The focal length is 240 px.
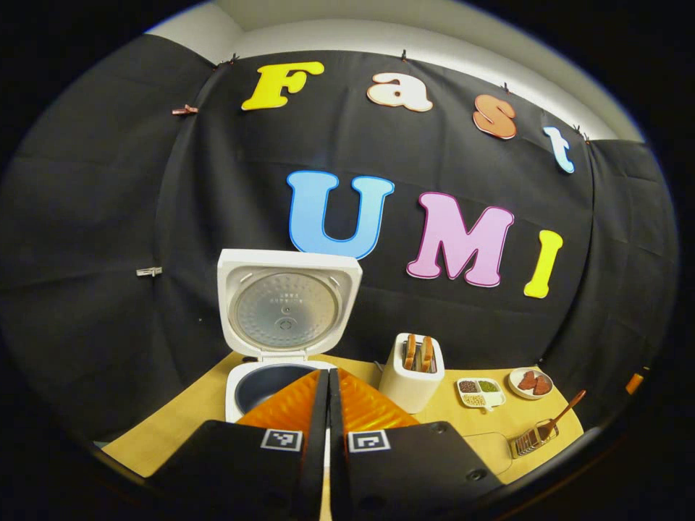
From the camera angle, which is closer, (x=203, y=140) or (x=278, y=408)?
(x=278, y=408)

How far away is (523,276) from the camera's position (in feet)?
2.183

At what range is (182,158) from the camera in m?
0.613

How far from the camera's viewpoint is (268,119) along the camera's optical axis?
2.073 ft

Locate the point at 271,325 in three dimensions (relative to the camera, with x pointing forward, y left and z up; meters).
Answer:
(0.389, 0.136, -0.134)

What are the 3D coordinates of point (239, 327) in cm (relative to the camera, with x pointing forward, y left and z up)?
(36.2, 18.8, -13.5)

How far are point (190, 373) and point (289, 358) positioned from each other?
0.681m

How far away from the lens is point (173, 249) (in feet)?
2.181

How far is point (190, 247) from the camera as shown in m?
0.681

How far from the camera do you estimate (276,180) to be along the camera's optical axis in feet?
2.214

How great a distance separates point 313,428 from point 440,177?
759 mm

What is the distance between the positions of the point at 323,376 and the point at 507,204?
81.9cm

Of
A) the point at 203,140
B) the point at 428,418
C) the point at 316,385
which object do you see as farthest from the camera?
the point at 203,140

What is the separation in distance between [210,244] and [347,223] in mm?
473

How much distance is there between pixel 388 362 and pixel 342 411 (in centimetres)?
52.5

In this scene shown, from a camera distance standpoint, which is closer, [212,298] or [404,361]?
[404,361]

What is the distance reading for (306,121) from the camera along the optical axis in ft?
2.083

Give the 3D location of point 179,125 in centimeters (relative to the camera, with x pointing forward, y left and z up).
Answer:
(57.0, 63.9, 61.6)

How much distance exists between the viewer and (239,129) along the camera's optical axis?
0.636 meters

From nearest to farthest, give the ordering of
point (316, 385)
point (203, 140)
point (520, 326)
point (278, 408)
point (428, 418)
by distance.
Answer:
1. point (278, 408)
2. point (316, 385)
3. point (428, 418)
4. point (203, 140)
5. point (520, 326)

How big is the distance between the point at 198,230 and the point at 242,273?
0.525 metres

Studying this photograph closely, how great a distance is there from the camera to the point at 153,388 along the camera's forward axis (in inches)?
21.32

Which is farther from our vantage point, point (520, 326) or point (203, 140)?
point (520, 326)
